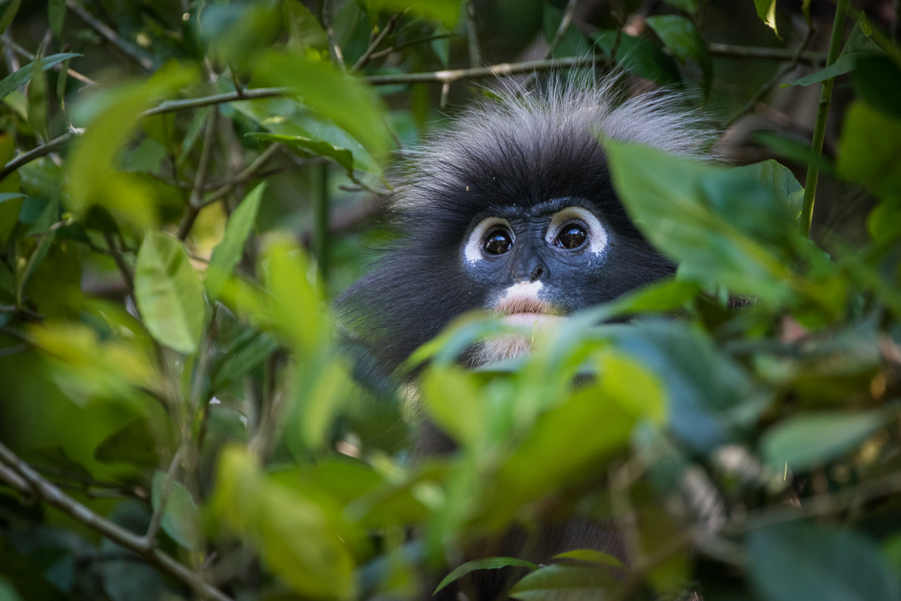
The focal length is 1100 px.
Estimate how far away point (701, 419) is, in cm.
46.2
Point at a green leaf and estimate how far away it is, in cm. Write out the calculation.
Pixel: (818, 438)
Endpoints: (762, 452), (894, 416)
Size in pixels = sqrt((894 - 762)^2 + (452 - 416)^2) = 137 px
True size: about 5.5 cm
Depth = focal length * true size / size in pixels = 1100 * 5.5 / 137 = 44.2 cm
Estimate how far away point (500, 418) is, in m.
0.470
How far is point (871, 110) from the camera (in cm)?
49.4
